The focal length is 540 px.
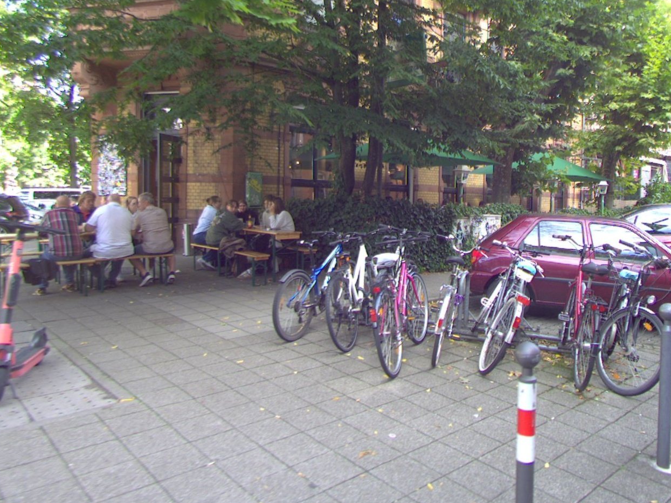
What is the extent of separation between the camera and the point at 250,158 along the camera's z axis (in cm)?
1231

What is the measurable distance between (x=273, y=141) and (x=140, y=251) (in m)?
5.30

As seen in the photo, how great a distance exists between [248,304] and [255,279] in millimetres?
1528

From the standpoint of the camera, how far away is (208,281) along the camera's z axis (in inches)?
335

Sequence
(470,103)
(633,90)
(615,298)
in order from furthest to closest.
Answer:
(633,90)
(470,103)
(615,298)

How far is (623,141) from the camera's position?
16680 millimetres

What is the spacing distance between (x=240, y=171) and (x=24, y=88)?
29.1m

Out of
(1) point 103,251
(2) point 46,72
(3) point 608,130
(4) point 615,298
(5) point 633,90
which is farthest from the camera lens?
(3) point 608,130

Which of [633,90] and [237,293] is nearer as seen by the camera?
[237,293]

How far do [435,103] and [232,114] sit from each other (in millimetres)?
3823

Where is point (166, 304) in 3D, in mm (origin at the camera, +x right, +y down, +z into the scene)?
(-2058, 614, 6834)

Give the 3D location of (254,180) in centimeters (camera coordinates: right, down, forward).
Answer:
(-183, -156, 1222)

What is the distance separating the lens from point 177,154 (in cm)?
1253

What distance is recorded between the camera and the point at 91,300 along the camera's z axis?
280 inches

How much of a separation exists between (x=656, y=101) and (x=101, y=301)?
15.8 m

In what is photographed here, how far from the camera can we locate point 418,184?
1585cm

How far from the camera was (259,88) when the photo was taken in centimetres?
625

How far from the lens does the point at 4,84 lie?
34.8m

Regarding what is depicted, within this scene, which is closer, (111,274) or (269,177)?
(111,274)

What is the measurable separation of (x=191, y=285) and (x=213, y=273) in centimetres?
112

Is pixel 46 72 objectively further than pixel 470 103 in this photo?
No

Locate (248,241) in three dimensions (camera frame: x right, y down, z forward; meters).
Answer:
(-1.48, -0.18, 9.43)

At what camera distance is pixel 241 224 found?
9.40 meters
